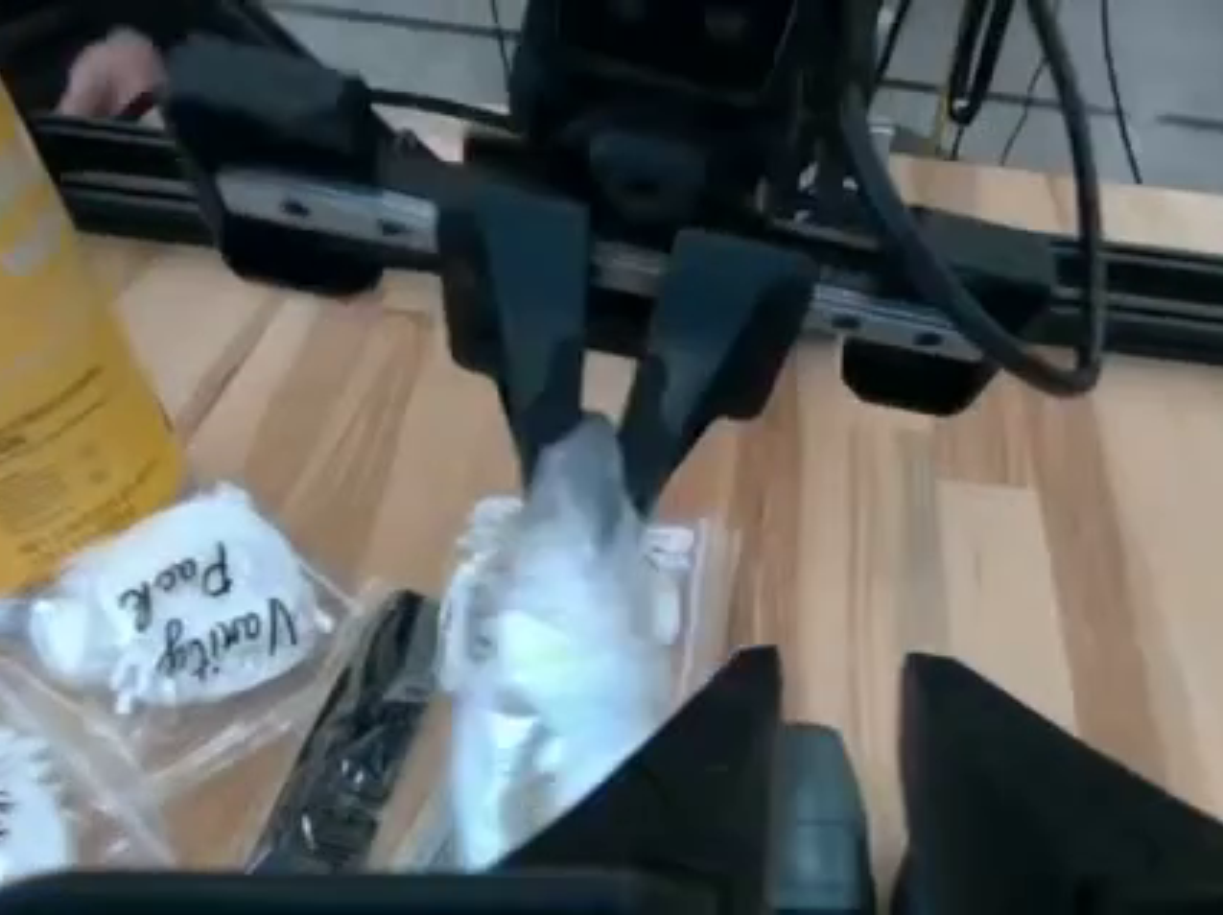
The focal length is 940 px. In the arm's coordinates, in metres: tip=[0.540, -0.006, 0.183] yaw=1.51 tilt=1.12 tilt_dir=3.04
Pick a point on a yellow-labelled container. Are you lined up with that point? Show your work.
Yellow-labelled container: at (7, 456)
Spot straight below the gripper: below the picture
Error right in the picture ≈ -0.220 m
Error up in the picture ≈ 0.139 m
Picture right, in the arm's axes = (cos(yaw), sin(yaw)) = (cos(1.51), sin(1.51)) = (0.061, 0.998)
Picture up, in the arm's axes = (-sin(yaw), cos(yaw)) = (-0.998, 0.061)
Move = error right × picture right + error up × picture up = -0.220 × (0.061, 0.998) + 0.139 × (-0.998, 0.061) = (-0.152, -0.211) m
Target = tip + move = (0.540, -0.006) + (-0.152, -0.211) = (0.388, -0.217) m
Distance to move = √((-0.152)² + (-0.211)²) = 0.260 m
Lined up (within 0.02 m)? 0.260 ≥ 0.02, so no
